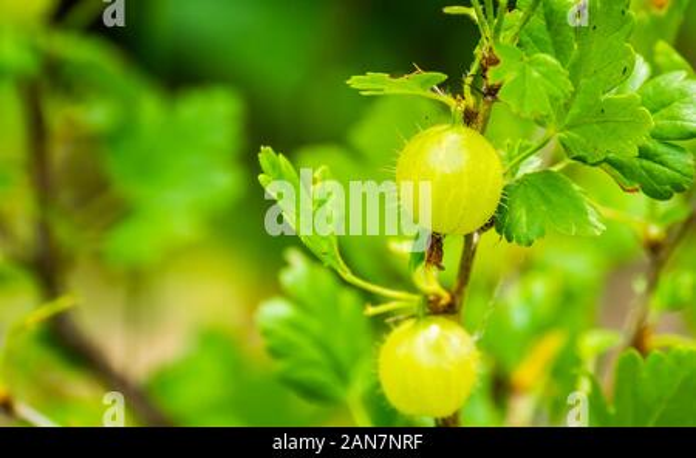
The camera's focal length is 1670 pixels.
Whats the length of the serrated leaf near (316, 331)
I need it in cm. Tell me briefly.
Answer:
Around 2.9 centimeters, longest side.
Tell me how wide the brown branch near (54, 266) is. I need it in cm. Tell me briefly.
Answer:
Best guess: 0.5 centimeters.
Planning a pinch grasp on the green leaf near (172, 170): how wide is it? I need it in cm. Tell me briefly.
Answer:
Probably around 3.5 centimeters.
How wide should I open the fingers to get around the ripe gooseberry near (452, 178)? I need it in cm. Tell me briefly.
Answer:
1.5 centimeters, roughly.
Estimate, in the real 3D scene, the distance from the serrated leaf near (316, 331) to the brown branch near (54, 266). I need it in cm. Tell me briefly.
Answer:
Looks like 10.8 centimeters.
